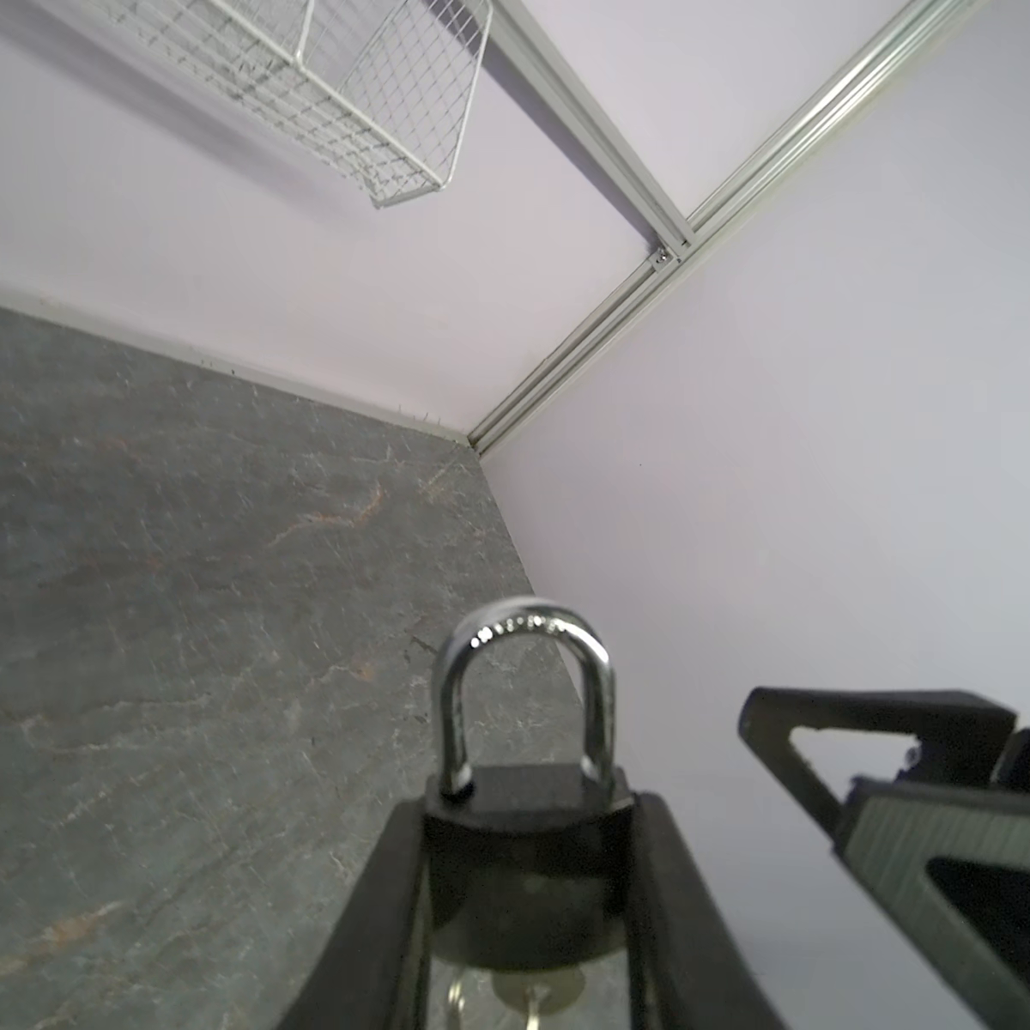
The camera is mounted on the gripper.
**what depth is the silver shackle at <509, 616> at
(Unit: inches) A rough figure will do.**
~4 in

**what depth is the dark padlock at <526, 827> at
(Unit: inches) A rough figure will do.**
~3 in

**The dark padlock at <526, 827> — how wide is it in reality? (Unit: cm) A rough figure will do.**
~3 cm

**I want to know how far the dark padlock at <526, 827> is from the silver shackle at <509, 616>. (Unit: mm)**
~28 mm

